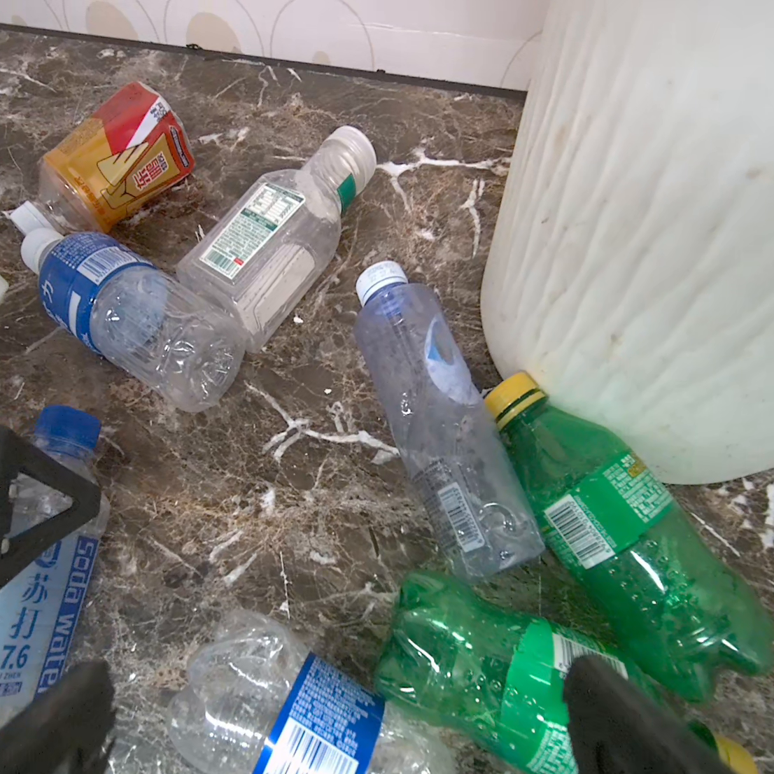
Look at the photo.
Between the blue-labelled bottle seen at x=131, y=313 and the green bottle seen at x=691, y=622, which would min() with key set to pixel x return, the blue-labelled bottle seen at x=131, y=313 or the green bottle seen at x=691, y=622?
1. the green bottle 2. the blue-labelled bottle
2
False or true: from the camera, it is false that the blue-labelled bottle seen at x=131, y=313 is left of the green bottle seen at x=691, y=622?
1. true 2. false
2
